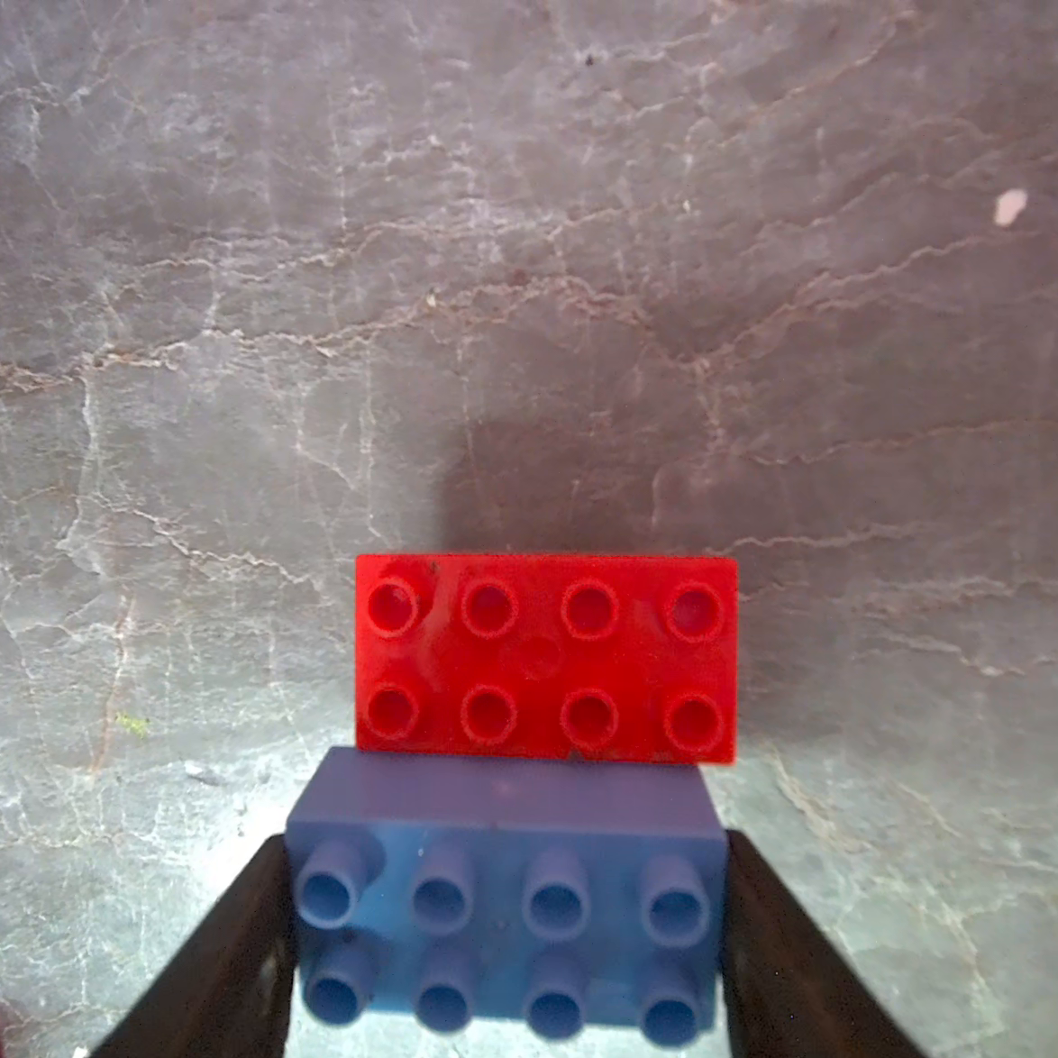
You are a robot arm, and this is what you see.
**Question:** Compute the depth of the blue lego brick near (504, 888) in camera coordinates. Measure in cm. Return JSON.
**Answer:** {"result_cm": 8.5}

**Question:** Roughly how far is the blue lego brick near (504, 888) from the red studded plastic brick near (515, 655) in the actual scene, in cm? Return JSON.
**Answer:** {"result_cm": 3.1}

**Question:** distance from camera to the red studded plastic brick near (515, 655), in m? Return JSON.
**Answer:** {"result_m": 0.100}

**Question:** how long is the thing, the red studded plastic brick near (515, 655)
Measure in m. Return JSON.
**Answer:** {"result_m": 0.063}

